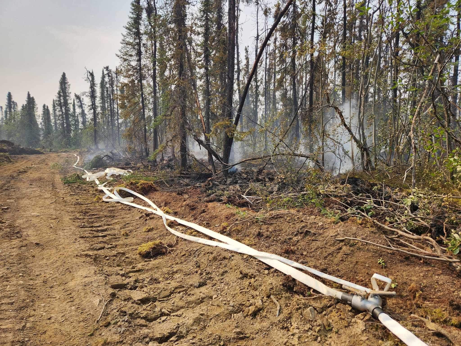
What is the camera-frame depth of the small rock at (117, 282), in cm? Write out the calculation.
Edges: (109, 282), (127, 282)
Actual size across the view ≈ 23.7 cm
Size in pixels = 127 − 109 = 18 px
Focal length ≈ 220 px
Distance = focal length × actual size ÷ size in pixels = 220 × 23.7 ÷ 18 = 289.7 cm
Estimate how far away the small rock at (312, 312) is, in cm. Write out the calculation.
Edges: (310, 306), (313, 319)
Actual size across the view ≈ 12.9 cm
Size in pixels = √((313 − 310)² + (319 − 306)²) = 13 px
Distance = focal length × actual size ÷ size in pixels = 220 × 12.9 ÷ 13 = 218.3 cm
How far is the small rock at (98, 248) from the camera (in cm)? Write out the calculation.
Edges: (89, 247), (105, 247)
Actual size across the view ≈ 26.7 cm
Size in pixels = 105 − 89 = 16 px
Distance = focal length × actual size ÷ size in pixels = 220 × 26.7 ÷ 16 = 367.1 cm
